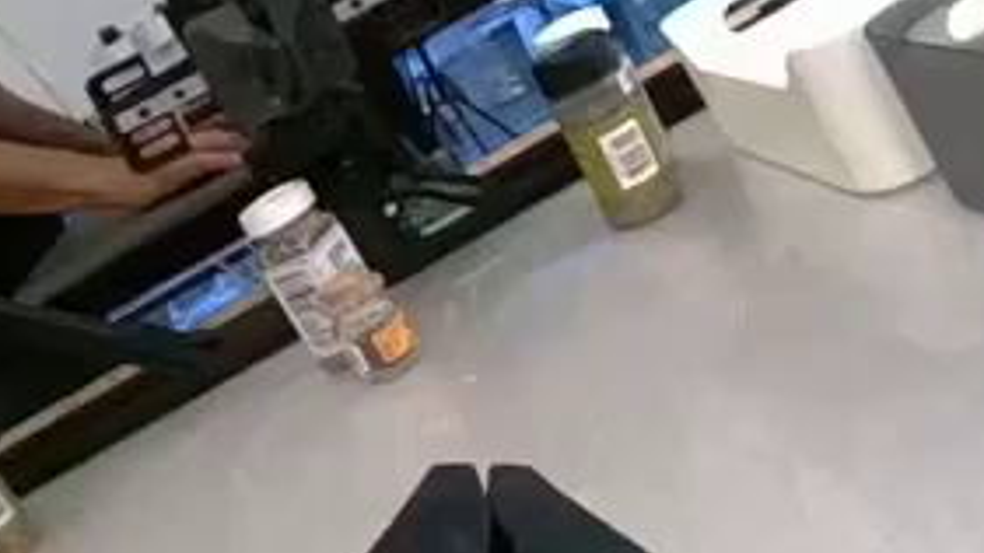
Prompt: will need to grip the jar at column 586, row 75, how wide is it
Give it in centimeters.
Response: 5.1 cm

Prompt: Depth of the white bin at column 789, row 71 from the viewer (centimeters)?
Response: 51.0 cm

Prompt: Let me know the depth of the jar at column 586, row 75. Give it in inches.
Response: 25.3 in

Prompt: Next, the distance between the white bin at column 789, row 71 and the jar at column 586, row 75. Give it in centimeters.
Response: 15.3 cm

